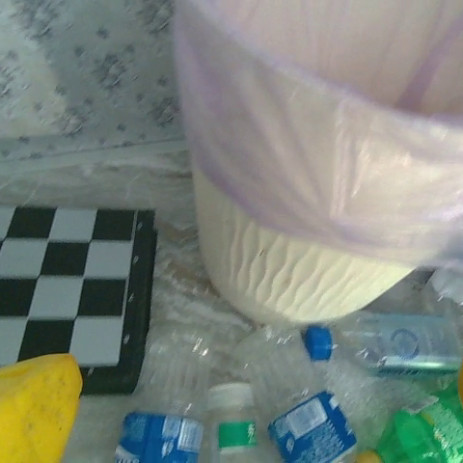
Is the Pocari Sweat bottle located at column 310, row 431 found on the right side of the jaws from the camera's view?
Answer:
Yes
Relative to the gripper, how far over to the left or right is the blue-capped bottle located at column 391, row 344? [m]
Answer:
That's 0.115 m to the right.
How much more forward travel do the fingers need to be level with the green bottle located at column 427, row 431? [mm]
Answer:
Something like 142 mm.
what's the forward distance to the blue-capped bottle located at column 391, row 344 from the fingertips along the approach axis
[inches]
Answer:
I'd say 7.9 in.
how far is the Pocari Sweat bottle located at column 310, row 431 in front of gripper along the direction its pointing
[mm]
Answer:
The Pocari Sweat bottle located at column 310, row 431: 130 mm.
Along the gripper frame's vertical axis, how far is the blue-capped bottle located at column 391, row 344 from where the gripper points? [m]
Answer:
The TCP, moving up or down in the gripper frame to center on the blue-capped bottle located at column 391, row 344, needs to go 0.172 m down.
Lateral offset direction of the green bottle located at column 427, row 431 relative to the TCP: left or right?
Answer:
Should be right.
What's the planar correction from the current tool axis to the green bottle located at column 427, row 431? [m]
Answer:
The alignment correction needed for the green bottle located at column 427, row 431 in the gripper frame is 0.135 m to the right and 0.212 m down.
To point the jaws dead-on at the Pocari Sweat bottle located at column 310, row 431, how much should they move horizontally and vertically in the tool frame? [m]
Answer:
You'd move 0.035 m to the right and 0.196 m down.
